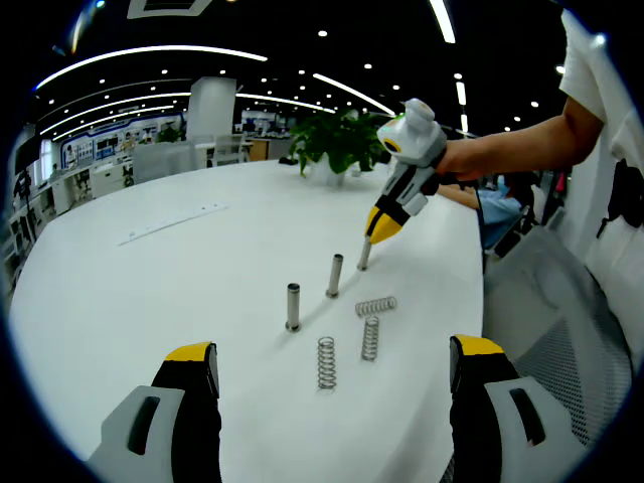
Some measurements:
The straight-line distance between the springs near (327, 363) and the spot at (318, 186) is 0.653 m.
The springs near (327, 363) appear at a camera distance of 0.184 m.
The distance between the camera and the spot at (492, 224) comes out to 0.856 m.
The Euclidean distance from the spot at (498, 321) to the spot at (492, 224) measures 0.850 m.
